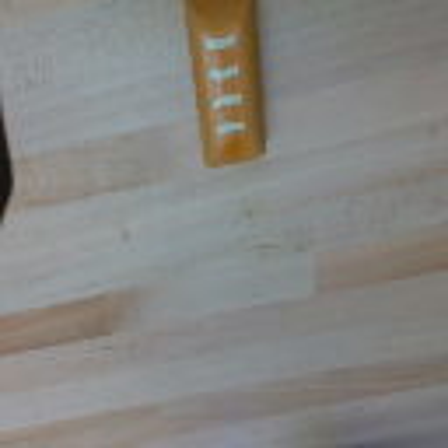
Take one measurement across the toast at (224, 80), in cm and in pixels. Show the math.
Actual span ≈ 4.5 cm
Edge pixels: (198, 84), (260, 76)
Span in the image = √((260 - 198)² + (84 - 76)²) = 63 px
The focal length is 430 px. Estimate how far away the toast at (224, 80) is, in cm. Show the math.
Depth = focal length × actual span / span in the image = 430 × 4.5 / 63 = 30.7 cm
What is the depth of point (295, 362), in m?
0.43
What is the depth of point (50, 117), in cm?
33.8
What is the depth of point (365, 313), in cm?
41.1
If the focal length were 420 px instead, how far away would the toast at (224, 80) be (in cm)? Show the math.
Depth = focal length × actual span / span in the image = 420 × 4.5 / 63 = 30.0 cm
